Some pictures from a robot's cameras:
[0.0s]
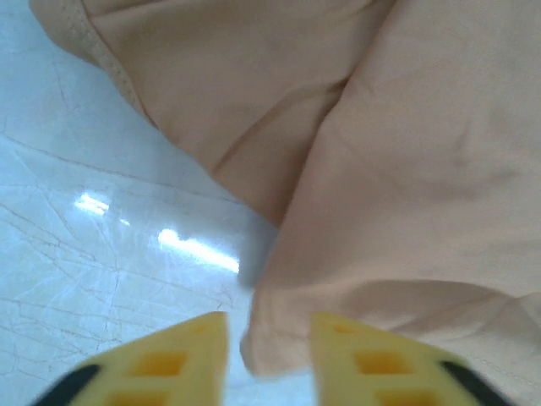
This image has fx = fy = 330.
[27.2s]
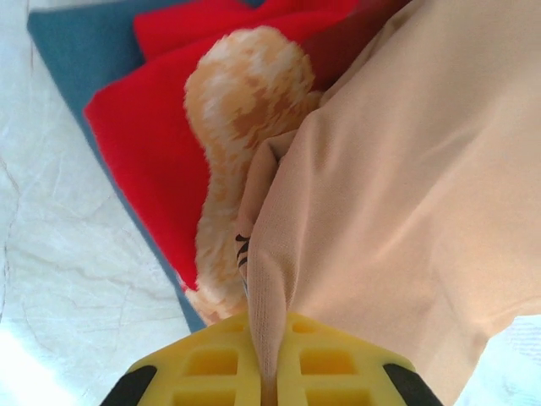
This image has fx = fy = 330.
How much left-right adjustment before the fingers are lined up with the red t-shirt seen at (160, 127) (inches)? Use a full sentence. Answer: The sideways correction needed to align the end effector with the red t-shirt seen at (160, 127) is 1.3 inches to the left.
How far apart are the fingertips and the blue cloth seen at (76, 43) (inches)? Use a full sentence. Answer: The gap from the gripper tips to the blue cloth seen at (76, 43) is around 4.5 inches.
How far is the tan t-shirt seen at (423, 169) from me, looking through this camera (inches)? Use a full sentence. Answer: The z-distance from the camera to the tan t-shirt seen at (423, 169) is 5.2 inches.
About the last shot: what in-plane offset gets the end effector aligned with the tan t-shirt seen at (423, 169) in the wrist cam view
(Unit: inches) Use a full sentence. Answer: The lateral and vertical move bringing the gripper in line with the tan t-shirt seen at (423, 169) is 2.4 inches to the right and 1.1 inches up.
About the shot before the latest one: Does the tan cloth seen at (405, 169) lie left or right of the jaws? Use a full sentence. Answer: The side of the gripper that the tan cloth seen at (405, 169) is on is the right.
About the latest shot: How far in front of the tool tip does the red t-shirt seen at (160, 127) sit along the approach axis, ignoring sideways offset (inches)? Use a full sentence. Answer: The approach-axis offset between the TCP and the red t-shirt seen at (160, 127) is 1.4 inches.
